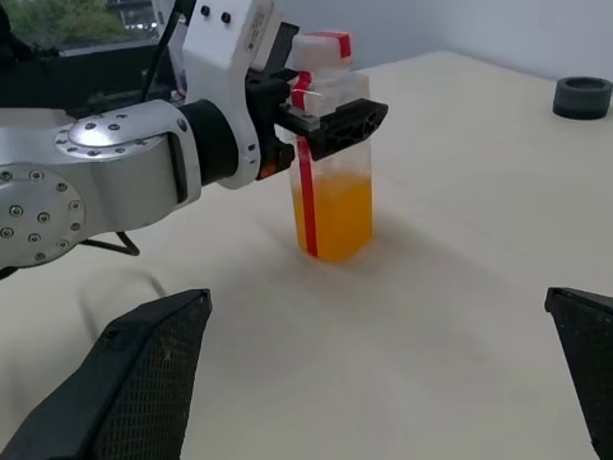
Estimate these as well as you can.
Estimate, in the real 3D scene, the distance from pixel (x=200, y=83) to pixel (x=377, y=301).
[a] 0.18 m
[b] 0.11 m
Answer: a
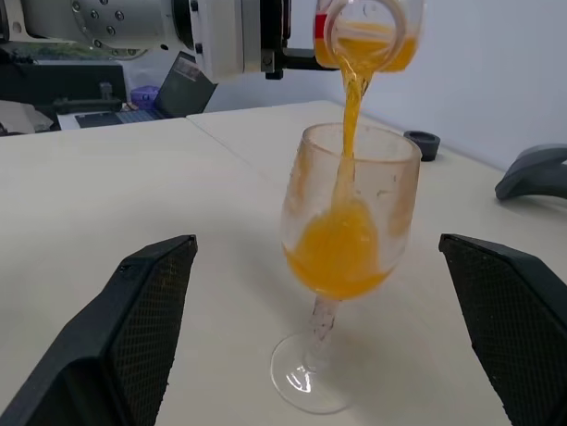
Estimate, in the real 3D scene, the distance from pixel (x=234, y=350) to pixel (x=307, y=180).
[a] 0.12 m
[b] 0.16 m
[c] 0.08 m
[d] 0.23 m
Answer: b
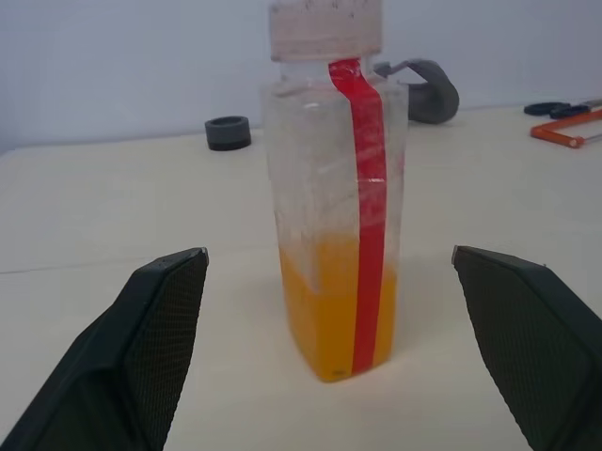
Estimate, in the real 3D scene, the distance from pixel (x=516, y=367) to pixel (x=357, y=410).
[a] 0.06 m
[b] 0.03 m
[c] 0.22 m
[d] 0.11 m
Answer: d
